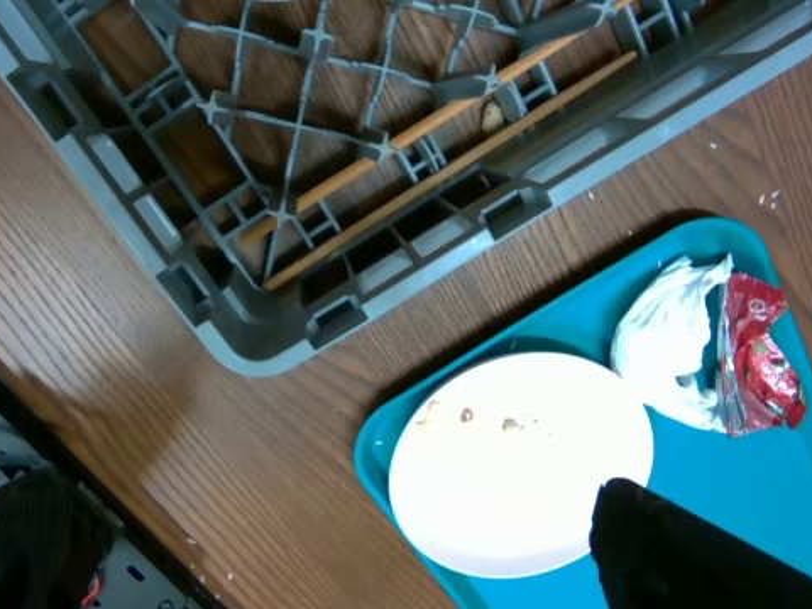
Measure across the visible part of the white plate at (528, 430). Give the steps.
True size ≈ 18.5 cm
Edges: (433, 560), (601, 367)
Size in pixels = √((601 − 433)² + (560 − 367)²) = 256 px
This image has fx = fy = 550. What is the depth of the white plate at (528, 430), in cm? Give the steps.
Depth = focal length × true size ÷ size in pixels = 550 × 18.5 ÷ 256 = 39.7 cm
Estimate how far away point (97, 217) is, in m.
0.330
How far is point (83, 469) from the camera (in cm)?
38.7
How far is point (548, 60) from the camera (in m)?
0.308
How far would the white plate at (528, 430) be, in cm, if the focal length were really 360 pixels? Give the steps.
Depth = focal length × true size ÷ size in pixels = 360 × 18.5 ÷ 256 = 26.0 cm
